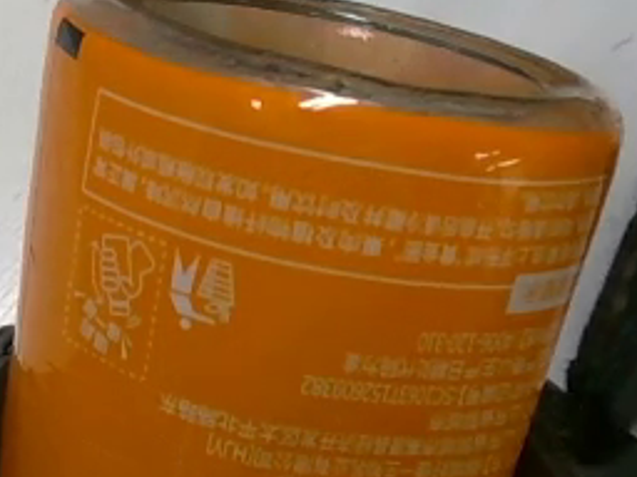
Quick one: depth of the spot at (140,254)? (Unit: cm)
8.8cm

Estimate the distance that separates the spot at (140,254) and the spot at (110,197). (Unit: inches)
0.2in

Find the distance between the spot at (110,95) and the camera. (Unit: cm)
8.7cm

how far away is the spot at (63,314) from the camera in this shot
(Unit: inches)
3.7in

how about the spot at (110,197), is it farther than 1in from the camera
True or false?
true

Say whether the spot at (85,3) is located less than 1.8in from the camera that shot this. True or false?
false

